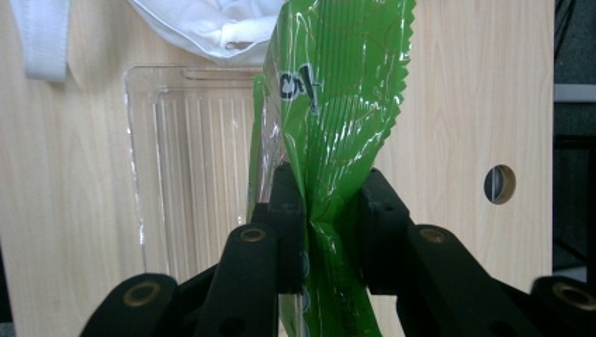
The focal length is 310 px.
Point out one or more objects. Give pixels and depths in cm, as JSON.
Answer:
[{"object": "bin", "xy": [190, 162], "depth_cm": 28.6}, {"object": "packet", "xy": [338, 90], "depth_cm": 7.7}]

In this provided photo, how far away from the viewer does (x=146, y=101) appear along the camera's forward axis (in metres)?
0.273

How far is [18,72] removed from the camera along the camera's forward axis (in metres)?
0.249

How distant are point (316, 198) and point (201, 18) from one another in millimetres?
199

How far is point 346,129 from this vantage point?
0.259 feet

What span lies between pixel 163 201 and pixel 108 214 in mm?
47

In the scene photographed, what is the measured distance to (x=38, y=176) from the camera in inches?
10.15

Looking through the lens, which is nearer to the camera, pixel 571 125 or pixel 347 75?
pixel 347 75

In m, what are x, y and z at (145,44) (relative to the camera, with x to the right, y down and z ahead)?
(-0.135, -0.110, 0.269)

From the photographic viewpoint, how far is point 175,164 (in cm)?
28.3

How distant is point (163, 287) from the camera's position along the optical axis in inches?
2.25

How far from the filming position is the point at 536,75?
0.374 metres

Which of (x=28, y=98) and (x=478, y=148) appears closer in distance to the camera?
(x=28, y=98)

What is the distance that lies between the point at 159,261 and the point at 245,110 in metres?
0.164

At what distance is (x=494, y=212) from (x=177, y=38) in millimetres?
392

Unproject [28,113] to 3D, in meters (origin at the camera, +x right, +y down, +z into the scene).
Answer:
(-0.224, -0.046, 0.253)

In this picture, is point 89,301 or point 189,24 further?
point 89,301

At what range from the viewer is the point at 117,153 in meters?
0.271
